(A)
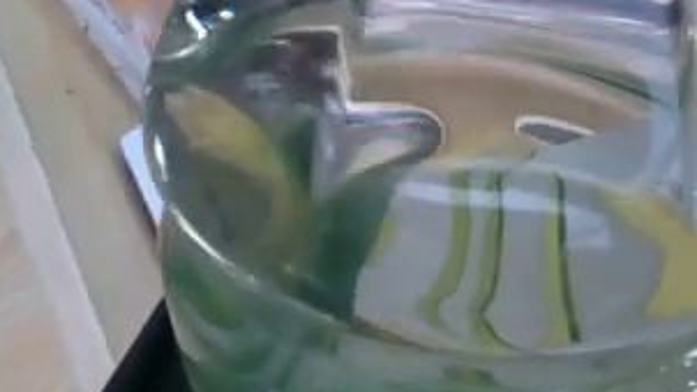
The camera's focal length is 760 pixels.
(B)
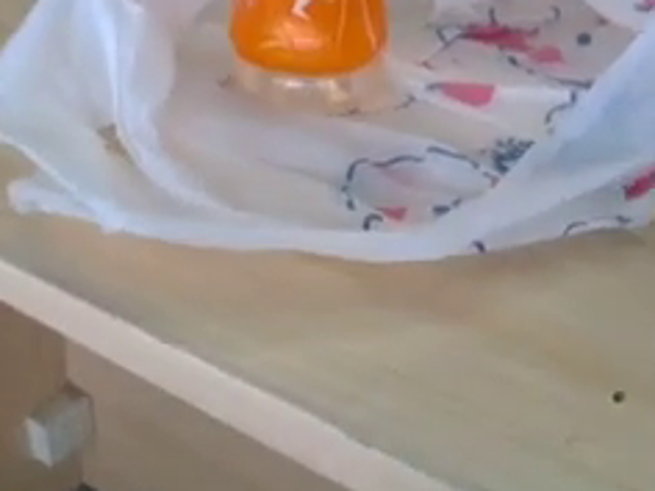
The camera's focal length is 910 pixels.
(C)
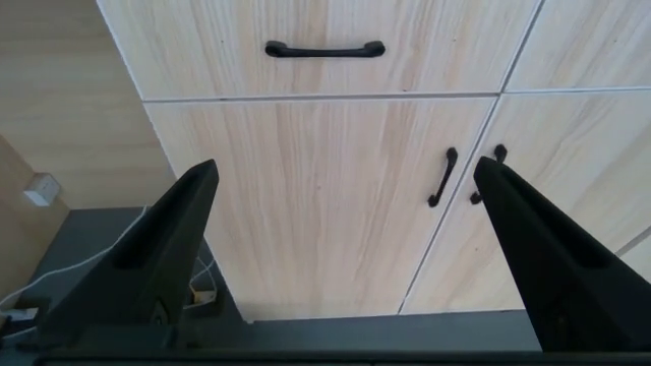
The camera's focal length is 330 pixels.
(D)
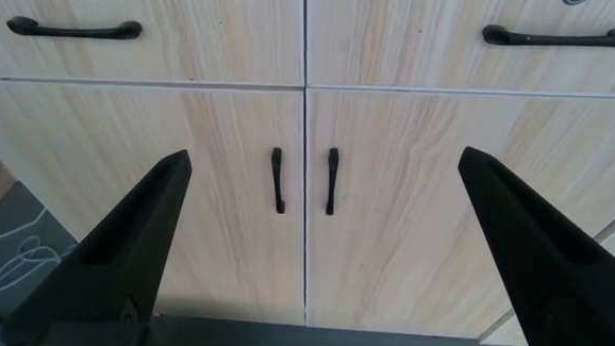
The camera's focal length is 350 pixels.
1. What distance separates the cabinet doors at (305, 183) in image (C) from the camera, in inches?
21.8in
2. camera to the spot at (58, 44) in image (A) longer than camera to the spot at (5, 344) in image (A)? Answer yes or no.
yes
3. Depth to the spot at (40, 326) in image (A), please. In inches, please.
12.0in
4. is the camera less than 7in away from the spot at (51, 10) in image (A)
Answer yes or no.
no
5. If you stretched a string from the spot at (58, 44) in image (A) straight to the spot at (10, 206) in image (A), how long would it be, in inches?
6.1in
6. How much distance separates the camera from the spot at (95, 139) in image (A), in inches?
16.0in
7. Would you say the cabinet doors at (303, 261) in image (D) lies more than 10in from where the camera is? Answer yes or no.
yes
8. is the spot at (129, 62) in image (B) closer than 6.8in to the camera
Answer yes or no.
no
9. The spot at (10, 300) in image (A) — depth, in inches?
12.3in
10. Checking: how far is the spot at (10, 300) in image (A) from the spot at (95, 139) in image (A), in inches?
4.7in
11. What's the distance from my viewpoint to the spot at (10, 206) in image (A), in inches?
12.8in
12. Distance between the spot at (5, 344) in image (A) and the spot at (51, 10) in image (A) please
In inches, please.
9.0in
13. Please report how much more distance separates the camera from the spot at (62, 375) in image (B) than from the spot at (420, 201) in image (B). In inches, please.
35.9in
